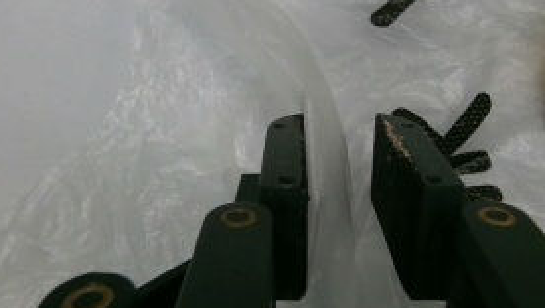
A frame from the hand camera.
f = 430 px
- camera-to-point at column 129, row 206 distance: 5.1 inches
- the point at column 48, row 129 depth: 5.0 inches
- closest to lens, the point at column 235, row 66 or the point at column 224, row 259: the point at column 224, row 259
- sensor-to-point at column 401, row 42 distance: 5.8 inches
